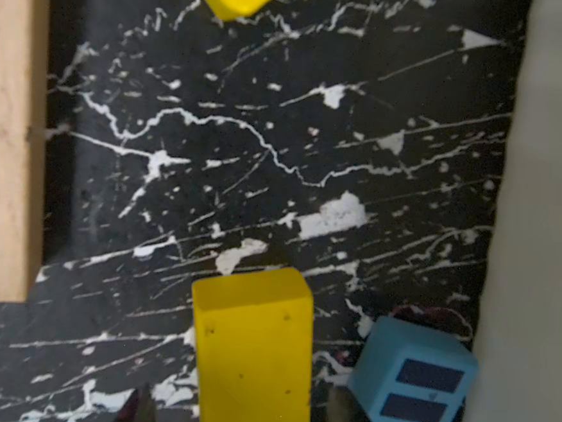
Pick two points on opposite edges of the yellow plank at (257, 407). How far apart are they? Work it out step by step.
Physical span: about 2.9 cm
Endpoints: (200, 410), (309, 405)
Span in pixels = sqrt((309 - 200)^2 + (410 - 405)^2) = 109 px
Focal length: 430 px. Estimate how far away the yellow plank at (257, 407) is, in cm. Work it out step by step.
Distance = focal length * physical span / span in pixels = 430 * 2.9 / 109 = 11.4 cm
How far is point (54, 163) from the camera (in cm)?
10.1
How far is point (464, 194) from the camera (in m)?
0.12
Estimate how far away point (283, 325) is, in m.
0.11
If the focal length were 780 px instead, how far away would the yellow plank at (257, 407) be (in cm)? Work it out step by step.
Distance = focal length * physical span / span in pixels = 780 * 2.9 / 109 = 20.8 cm
